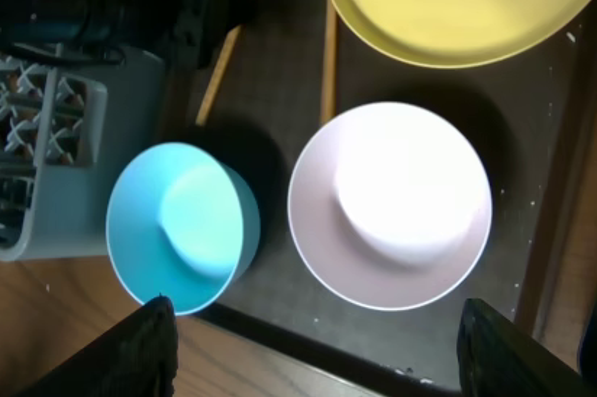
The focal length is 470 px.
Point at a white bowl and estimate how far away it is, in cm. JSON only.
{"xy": [389, 202], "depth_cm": 31.0}
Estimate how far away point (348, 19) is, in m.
0.320
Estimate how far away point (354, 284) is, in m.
0.289
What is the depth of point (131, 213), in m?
0.362
